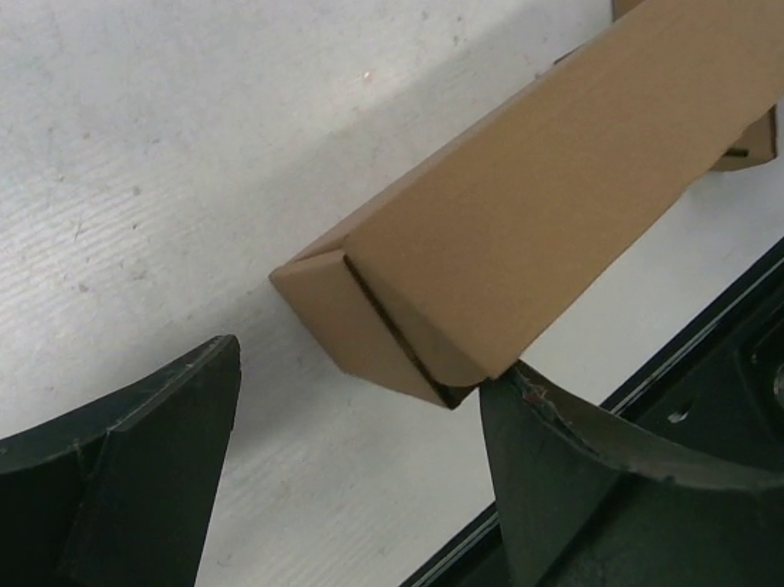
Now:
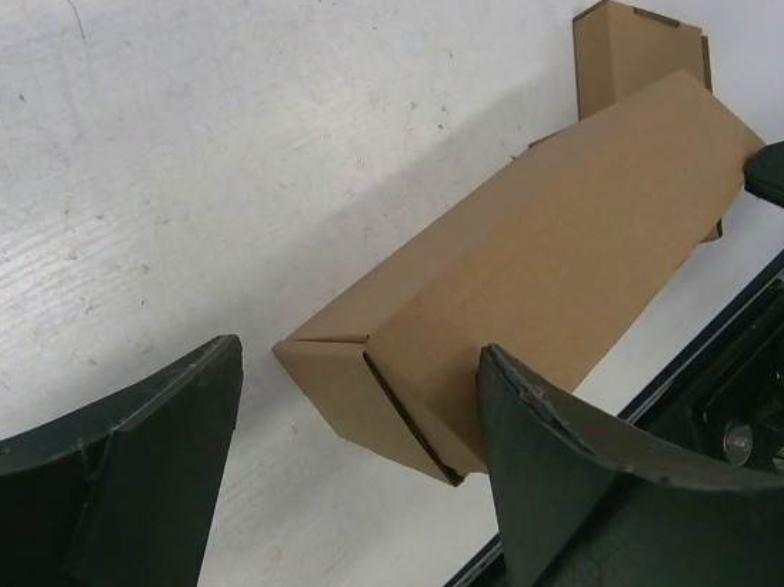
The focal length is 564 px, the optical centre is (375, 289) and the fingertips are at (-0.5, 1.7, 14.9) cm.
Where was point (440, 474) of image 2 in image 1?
[435, 397]
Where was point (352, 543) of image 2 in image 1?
[362, 480]
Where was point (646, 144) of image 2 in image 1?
[681, 28]
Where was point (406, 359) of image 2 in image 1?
[389, 256]
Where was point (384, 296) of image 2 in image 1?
[381, 205]
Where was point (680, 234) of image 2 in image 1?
[723, 119]
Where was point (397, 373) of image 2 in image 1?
[379, 274]
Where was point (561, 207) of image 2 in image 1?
[579, 98]
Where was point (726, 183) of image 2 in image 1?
[782, 63]
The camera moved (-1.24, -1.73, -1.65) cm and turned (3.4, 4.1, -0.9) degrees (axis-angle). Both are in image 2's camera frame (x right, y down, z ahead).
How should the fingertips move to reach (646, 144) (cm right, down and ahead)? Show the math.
Match in image 1: (681, 28)
Lens distortion: small
Without the rotation = (681, 28) rotated by (-3.4, -4.1, 0.9) degrees = (628, 80)
Disparity in y = 80 - 144 = -64 px
Pixels from centre = 80 - 289 = -209 px
Depth = (focal length * move down - pixels from centre * move ahead) / disparity = (564 * (-1.73) - (-209) * (-1.65)) / (-64) = (-975.72 - 344.85) / (-64) = -1320.57 / (-64) = 20.6 cm
Right of the camera = (x - centre x) * depth / focal length = (646 - 375) * 20.6 / 564 = 9.9 cm
Down from the camera = (y - centre y) * depth / focal length = (144 - 289) * 20.6 / 564 = -5.3 cm
From the fingertips = (right, down, depth) - fingertips = (9.9, -5.3, 20.6) - (-0.5, 1.7, 14.9) = (10.4, -7.0, 5.7) cm
Between the fingers? no
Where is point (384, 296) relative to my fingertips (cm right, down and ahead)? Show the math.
Match in image 1: (381, 205)
Lens distortion: small
Without the rotation = (381, 205) rotated by (-3.4, -4.1, 0.9) degrees = (342, 239)
Disparity in y = 239 - 296 = -57 px
Pixels from centre = 239 - 289 = -50 px
Depth = (focal length * move down - pixels from centre * move ahead) / disparity = (564 * (-1.73) - (-50) * (-1.65)) / (-57) = (-975.72 - 82.5) / (-57) = -1058.22 / (-57) = 18.6 cm
Right of the camera = (x - centre x) * depth / focal length = (384 - 375) * 18.6 / 564 = 0.3 cm
Down from the camera = (y - centre y) * depth / focal length = (296 - 289) * 18.6 / 564 = 0.2 cm
From the fingertips = (right, down, depth) - fingertips = (0.3, 0.2, 18.6) - (-0.5, 1.7, 14.9) = (0.8, -1.5, 3.7) cm
Between the fingers? no
